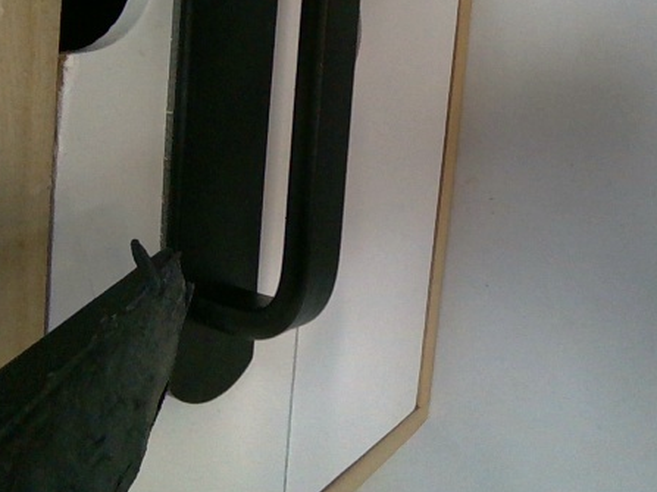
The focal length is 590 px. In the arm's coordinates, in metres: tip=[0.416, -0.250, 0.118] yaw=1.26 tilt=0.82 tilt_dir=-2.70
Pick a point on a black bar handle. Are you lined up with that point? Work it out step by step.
Black bar handle: pixel (321, 53)
Going straight down, the gripper lands at: (628, 226)
Offset right in the image ≈ -0.027 m
Offset up in the image ≈ 0.042 m
Image right, in the arm's axes = (cos(yaw), sin(yaw)) = (cos(1.26), sin(1.26)) = (0.306, 0.952)
Image up, in the arm's axes = (-sin(yaw), cos(yaw)) = (-0.952, 0.306)
Move = offset right × image right + offset up × image up = -0.027 × (0.306, 0.952) + 0.042 × (-0.952, 0.306) = (-0.048, -0.013) m
Target = tip + move = (0.416, -0.250) + (-0.048, -0.013) = (0.368, -0.263) m
Length of the move = √((-0.048)² + (-0.013)²) = 0.050 m
Lined up (within 0.02 m)? 0.050 ≥ 0.02, so no
